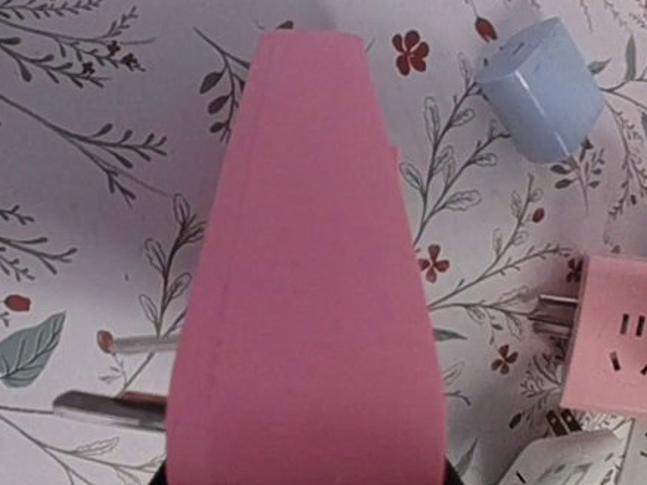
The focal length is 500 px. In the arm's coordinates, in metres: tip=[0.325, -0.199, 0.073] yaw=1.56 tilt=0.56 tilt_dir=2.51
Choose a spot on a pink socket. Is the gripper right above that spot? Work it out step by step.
Pink socket: at (308, 313)
Spot straight below the gripper: (234, 330)
Offset right in the image ≈ -0.007 m, after correcting for the viewing angle (in raw pixels, the point is right of the landing spot)
Offset up in the image ≈ 0.032 m
Image right, in the arm's axes = (cos(yaw), sin(yaw)) = (cos(1.56), sin(1.56)) = (0.011, 1.000)
Image up, in the arm's axes = (-sin(yaw), cos(yaw)) = (-1.000, 0.011)
Move = offset right × image right + offset up × image up = -0.007 × (0.011, 1.000) + 0.032 × (-1.000, 0.011) = (-0.032, -0.007) m
Target = tip + move = (0.325, -0.199) + (-0.032, -0.007) = (0.293, -0.206) m
Length of the move = √((-0.032)² + (-0.007)²) = 0.033 m
Lined up (within 0.02 m)? 0.033 ≥ 0.02, so no
